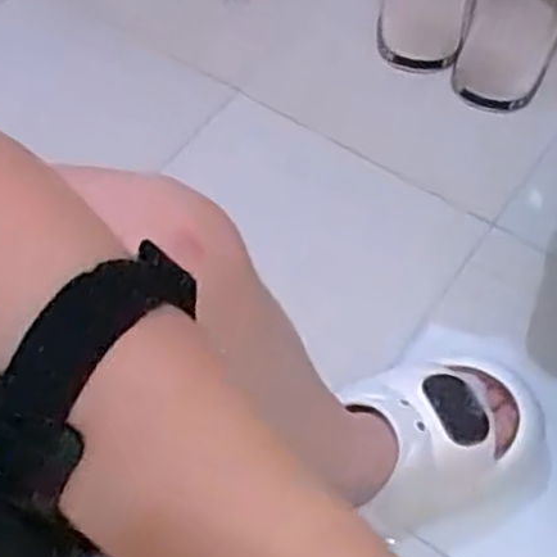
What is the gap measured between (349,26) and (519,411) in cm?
47.5

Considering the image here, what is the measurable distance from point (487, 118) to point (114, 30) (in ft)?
1.417

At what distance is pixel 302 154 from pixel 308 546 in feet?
2.489

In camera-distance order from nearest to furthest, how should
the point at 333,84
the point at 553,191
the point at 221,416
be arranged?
the point at 221,416 → the point at 553,191 → the point at 333,84

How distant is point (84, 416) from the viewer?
23.4 centimetres

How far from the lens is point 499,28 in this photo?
965 mm

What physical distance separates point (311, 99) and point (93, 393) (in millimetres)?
752

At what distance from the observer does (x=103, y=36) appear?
105.3 centimetres

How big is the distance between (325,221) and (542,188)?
0.226 meters

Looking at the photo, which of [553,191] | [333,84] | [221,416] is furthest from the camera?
[333,84]

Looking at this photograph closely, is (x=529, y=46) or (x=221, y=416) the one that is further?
(x=529, y=46)

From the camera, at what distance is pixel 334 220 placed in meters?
0.971

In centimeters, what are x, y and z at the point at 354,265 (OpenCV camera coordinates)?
(8.1, -1.4, 98.1)

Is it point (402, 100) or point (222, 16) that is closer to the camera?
point (402, 100)

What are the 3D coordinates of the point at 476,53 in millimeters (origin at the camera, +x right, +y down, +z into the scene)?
(204, -231, 954)

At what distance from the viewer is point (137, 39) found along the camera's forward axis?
1.051 metres

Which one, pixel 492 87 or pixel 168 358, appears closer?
pixel 168 358

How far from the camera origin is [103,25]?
1.061 meters

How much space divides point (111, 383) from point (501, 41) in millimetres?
820

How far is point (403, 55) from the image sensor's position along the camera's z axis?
966 millimetres

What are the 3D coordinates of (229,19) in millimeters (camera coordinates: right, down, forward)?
(-56, -291, 1046)

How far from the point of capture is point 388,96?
95.2 centimetres

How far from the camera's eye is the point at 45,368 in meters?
0.264
